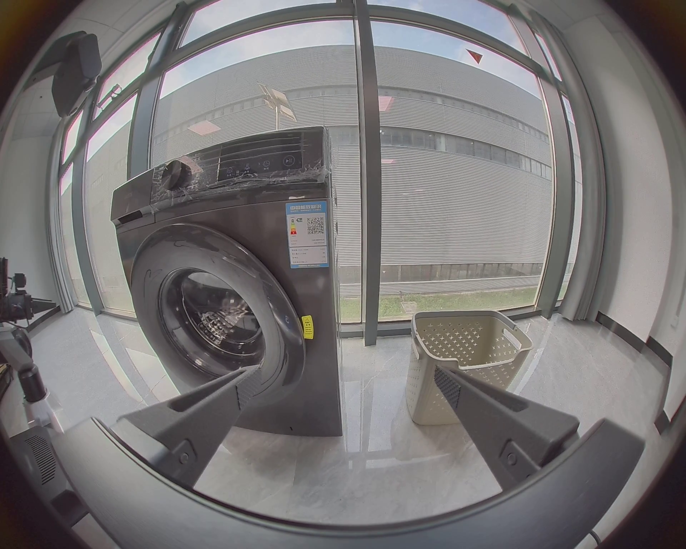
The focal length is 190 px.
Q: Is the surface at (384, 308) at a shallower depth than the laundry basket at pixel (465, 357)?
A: no
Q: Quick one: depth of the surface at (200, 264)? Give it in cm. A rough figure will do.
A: 31
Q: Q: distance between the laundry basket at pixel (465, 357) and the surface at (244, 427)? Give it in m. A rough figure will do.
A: 0.89
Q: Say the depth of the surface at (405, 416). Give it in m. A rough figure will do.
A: 0.56
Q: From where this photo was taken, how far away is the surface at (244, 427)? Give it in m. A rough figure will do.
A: 0.49
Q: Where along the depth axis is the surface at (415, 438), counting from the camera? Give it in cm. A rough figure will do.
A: 47
